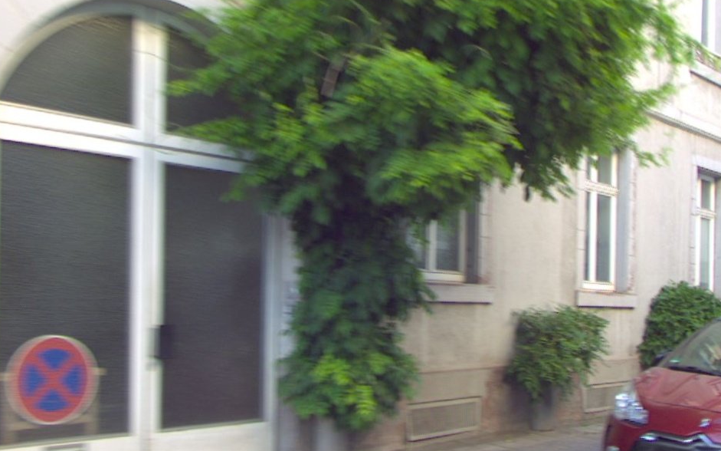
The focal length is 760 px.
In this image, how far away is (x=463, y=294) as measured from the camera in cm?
779

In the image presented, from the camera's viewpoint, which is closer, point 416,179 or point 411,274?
point 416,179

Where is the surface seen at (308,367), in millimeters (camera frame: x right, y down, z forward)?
(-431, 1128, 6209)

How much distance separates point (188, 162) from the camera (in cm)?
594

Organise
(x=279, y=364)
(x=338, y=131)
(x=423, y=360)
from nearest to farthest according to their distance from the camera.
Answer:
(x=338, y=131) < (x=279, y=364) < (x=423, y=360)

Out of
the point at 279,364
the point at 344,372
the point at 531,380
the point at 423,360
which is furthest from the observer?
the point at 531,380

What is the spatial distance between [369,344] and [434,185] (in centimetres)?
187

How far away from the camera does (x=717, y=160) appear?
1235cm

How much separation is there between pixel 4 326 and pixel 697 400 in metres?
4.69

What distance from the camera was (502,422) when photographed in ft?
26.7

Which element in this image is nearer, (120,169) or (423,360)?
(120,169)

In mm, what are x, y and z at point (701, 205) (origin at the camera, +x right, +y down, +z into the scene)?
(5188, -273, 12086)

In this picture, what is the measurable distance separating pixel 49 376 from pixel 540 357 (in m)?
5.08

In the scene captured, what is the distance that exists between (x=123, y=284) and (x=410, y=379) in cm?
281

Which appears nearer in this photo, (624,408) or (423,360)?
(624,408)

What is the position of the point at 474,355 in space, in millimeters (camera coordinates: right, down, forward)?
(1184, 1299, 7905)

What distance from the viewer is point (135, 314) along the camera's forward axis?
5.54 m

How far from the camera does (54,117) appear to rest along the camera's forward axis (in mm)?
5263

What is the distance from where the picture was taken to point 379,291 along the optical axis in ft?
19.7

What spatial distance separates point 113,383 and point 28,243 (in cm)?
836

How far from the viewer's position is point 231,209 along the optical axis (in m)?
6.26

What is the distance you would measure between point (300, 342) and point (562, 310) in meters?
3.42

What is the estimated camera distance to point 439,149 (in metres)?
4.97
